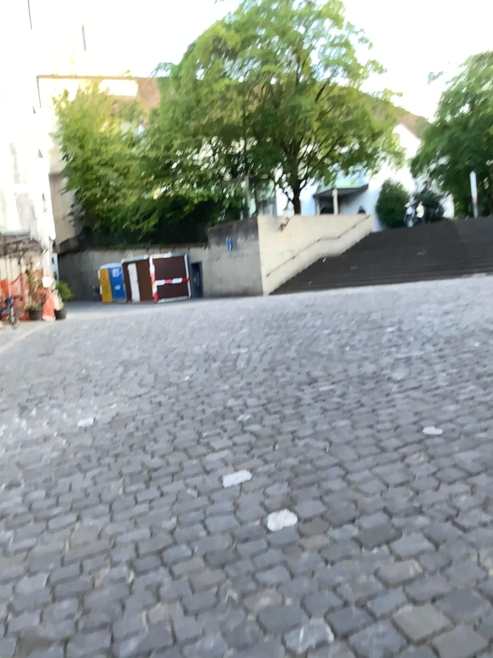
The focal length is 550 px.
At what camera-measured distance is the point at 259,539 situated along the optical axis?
2408mm

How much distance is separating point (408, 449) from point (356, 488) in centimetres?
56

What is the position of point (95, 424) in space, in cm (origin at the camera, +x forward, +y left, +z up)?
(473, 130, -89)

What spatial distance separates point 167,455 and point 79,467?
59 centimetres

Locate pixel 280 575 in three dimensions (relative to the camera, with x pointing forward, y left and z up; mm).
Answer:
(2131, -135, -991)

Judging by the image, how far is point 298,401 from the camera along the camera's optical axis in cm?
454

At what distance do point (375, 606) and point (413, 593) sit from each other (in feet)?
0.51

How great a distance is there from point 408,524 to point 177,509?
1153 mm

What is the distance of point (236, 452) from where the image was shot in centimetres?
350

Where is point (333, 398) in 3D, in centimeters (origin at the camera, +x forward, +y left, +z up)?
(450, -73, -63)

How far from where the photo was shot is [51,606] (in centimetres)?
212

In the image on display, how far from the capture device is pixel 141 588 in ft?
7.11

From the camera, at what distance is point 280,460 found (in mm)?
3277

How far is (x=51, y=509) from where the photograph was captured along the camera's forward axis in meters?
3.01

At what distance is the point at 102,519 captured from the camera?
2.81 m

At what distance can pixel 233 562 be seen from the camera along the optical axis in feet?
7.42

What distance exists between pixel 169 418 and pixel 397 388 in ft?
6.28
